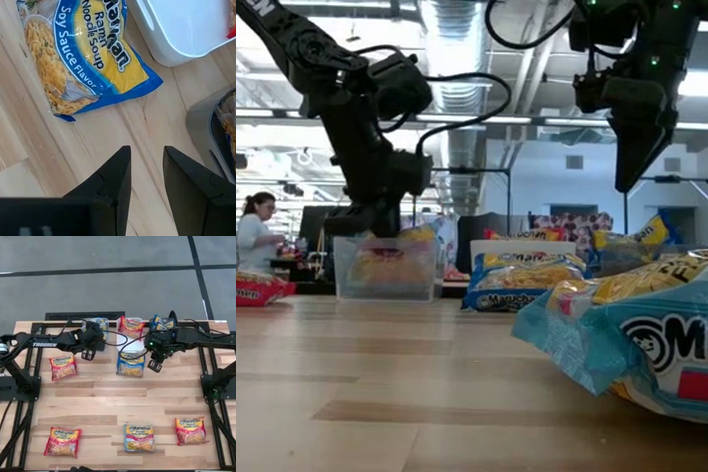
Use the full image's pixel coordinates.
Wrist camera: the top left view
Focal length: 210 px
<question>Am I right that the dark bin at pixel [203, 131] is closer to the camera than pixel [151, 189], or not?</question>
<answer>Yep.</answer>
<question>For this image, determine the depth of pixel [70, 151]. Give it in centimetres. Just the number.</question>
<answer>24.2</answer>
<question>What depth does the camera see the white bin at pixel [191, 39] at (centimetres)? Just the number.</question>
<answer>23.8</answer>
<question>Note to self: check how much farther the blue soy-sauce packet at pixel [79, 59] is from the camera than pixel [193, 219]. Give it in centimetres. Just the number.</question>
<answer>12.3</answer>
